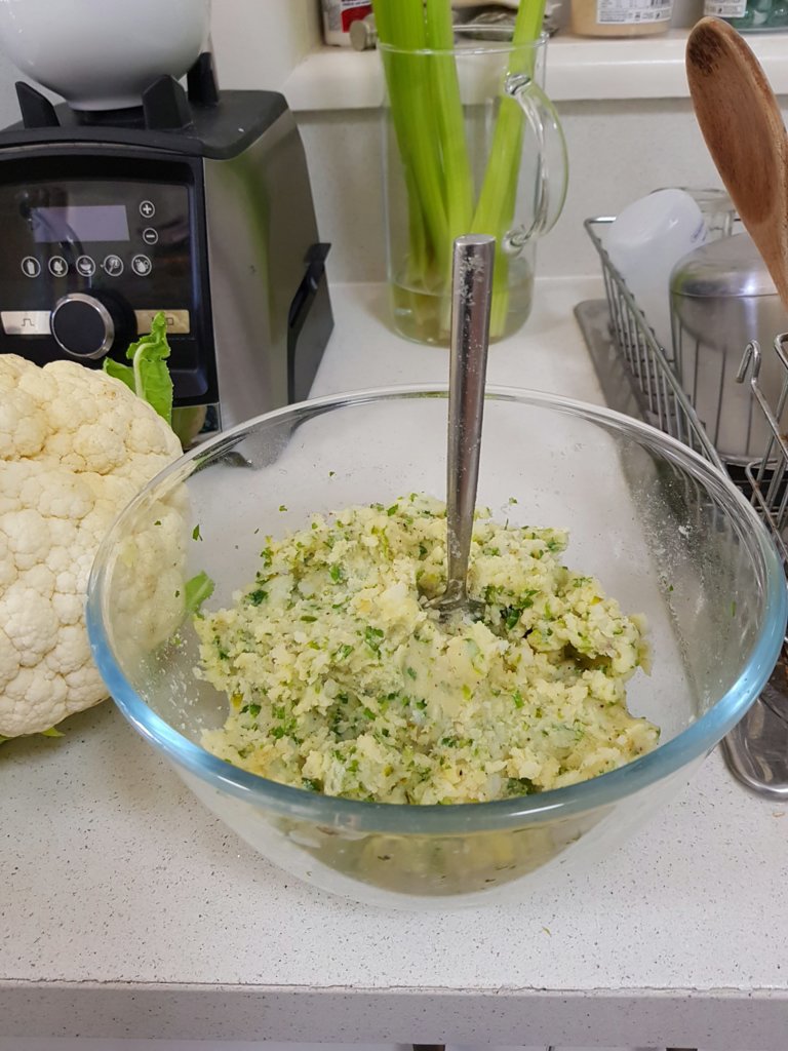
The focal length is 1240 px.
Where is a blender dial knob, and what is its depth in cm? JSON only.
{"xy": [83, 324], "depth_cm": 74.2}
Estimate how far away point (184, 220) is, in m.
0.738
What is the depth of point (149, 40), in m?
0.730
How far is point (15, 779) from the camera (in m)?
0.614
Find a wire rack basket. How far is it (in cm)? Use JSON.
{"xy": [647, 360], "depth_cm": 84.9}
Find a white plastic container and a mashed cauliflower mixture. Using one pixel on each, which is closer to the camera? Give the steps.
White plastic container: at (656, 249), depth ≈ 87.4 cm
Mashed cauliflower mixture: at (420, 672), depth ≈ 57.2 cm
Depths: 57.2 < 87.4
Closer to the camera: mashed cauliflower mixture
